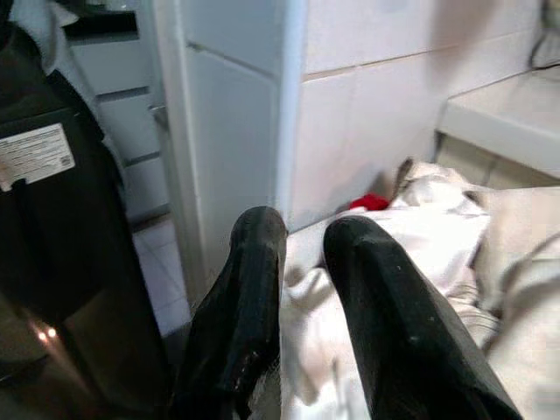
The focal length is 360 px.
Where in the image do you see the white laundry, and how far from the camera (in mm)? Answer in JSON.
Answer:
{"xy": [411, 227], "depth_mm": 248}

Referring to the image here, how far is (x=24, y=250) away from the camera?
1.238 ft

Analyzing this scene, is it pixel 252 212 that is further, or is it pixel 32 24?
pixel 32 24

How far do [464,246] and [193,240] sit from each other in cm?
31.1

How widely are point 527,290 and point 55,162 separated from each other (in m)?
0.412

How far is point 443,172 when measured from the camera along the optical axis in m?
0.287

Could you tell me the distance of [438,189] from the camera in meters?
0.269

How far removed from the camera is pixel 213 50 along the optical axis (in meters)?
0.278

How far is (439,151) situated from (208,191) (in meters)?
0.259

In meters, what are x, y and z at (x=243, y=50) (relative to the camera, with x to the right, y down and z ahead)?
(-0.025, -0.110, 0.249)

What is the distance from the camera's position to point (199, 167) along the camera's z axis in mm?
376

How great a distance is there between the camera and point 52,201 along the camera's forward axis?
0.369 metres

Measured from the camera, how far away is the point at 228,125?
11.77 inches

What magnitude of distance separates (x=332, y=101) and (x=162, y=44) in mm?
161

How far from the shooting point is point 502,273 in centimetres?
24.1

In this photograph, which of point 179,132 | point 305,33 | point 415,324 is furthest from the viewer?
point 179,132

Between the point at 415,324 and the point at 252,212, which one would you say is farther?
the point at 252,212

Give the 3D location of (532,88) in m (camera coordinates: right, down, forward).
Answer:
(0.295, -0.136, 0.411)
